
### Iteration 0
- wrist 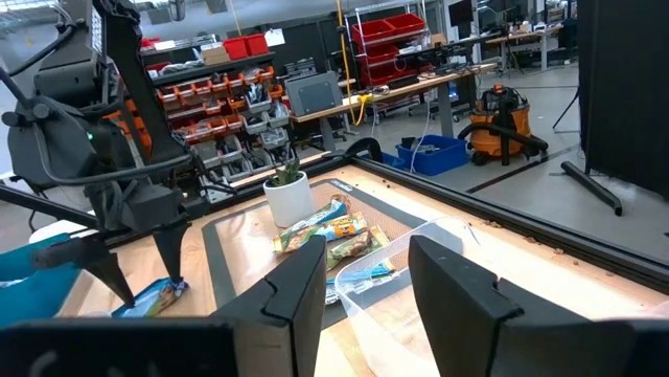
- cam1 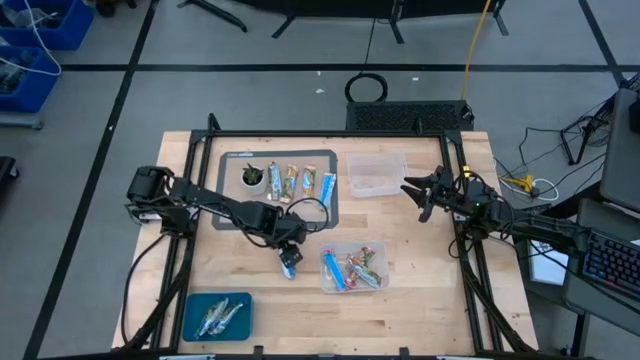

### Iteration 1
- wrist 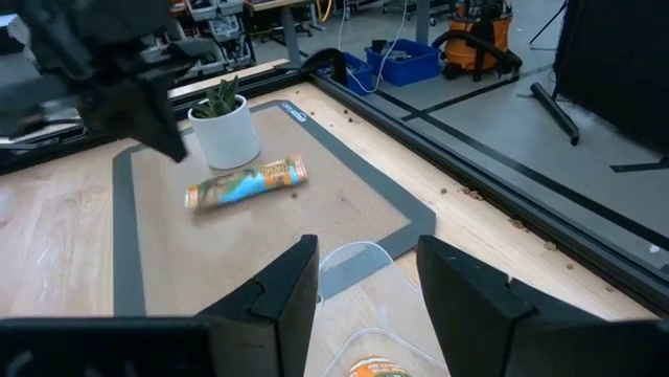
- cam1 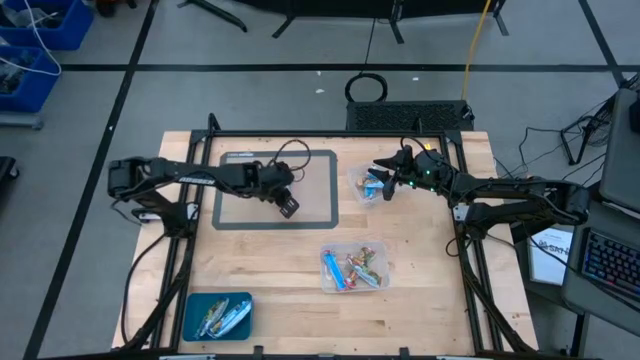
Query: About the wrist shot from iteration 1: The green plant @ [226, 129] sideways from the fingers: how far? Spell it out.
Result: Left: fifteen centimetres
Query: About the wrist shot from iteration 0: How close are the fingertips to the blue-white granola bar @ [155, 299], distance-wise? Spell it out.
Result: Thirty-nine centimetres
